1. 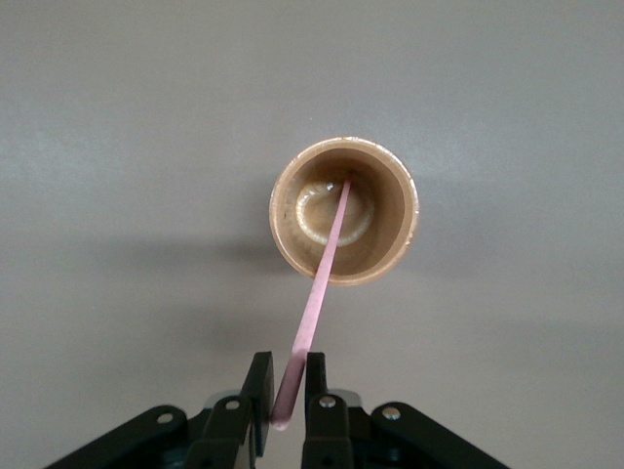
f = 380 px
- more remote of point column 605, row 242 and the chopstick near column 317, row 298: Point column 605, row 242
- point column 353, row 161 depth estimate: 24 cm
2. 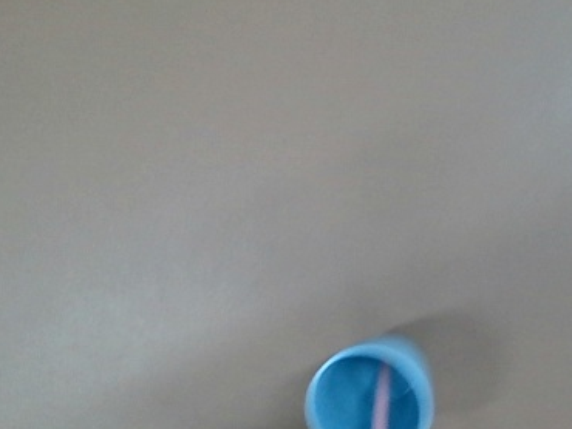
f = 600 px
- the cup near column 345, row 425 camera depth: 42 cm
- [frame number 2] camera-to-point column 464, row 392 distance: 45 cm
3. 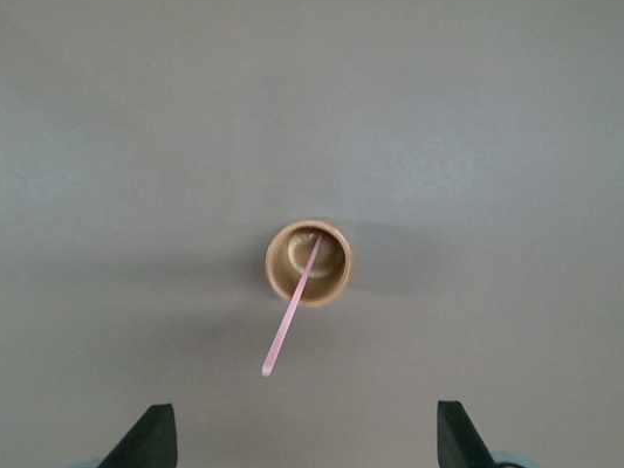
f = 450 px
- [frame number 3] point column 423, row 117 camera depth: 53 cm
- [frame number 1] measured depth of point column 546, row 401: 34 cm
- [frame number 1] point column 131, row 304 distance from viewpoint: 34 cm
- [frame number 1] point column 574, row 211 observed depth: 32 cm
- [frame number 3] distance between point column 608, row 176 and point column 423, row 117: 23 cm
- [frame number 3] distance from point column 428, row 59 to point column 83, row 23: 41 cm
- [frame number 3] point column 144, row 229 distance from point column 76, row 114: 16 cm
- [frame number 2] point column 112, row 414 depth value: 54 cm
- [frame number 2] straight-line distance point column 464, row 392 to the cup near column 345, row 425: 10 cm
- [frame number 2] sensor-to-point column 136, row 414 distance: 53 cm
